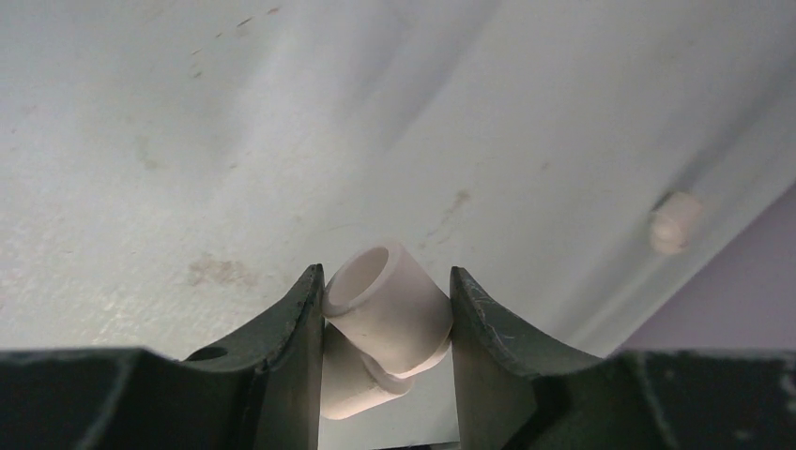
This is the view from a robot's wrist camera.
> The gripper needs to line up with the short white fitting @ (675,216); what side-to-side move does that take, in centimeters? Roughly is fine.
right by 28 cm
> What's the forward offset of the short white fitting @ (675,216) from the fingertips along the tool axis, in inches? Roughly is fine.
7 in
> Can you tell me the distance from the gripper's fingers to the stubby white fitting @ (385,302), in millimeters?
28 mm
